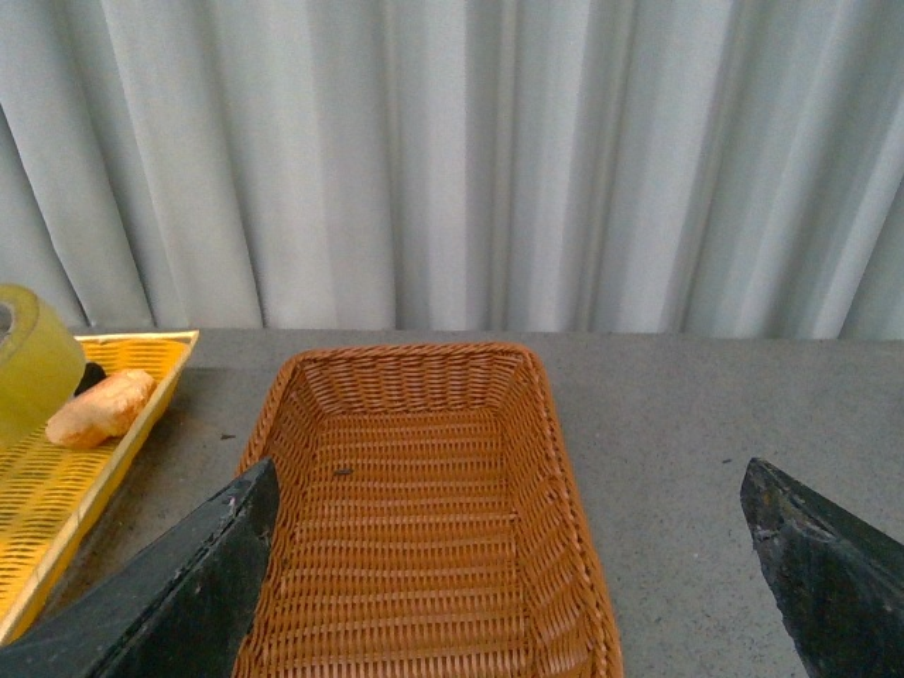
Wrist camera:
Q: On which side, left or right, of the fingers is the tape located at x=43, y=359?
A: Left
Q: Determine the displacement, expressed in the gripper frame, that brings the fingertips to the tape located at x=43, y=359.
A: Left by 27.2 cm / down by 11.7 cm / forward by 22.8 cm
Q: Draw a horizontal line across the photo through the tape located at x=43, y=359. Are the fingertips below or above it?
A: Below
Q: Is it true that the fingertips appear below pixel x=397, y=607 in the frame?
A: No
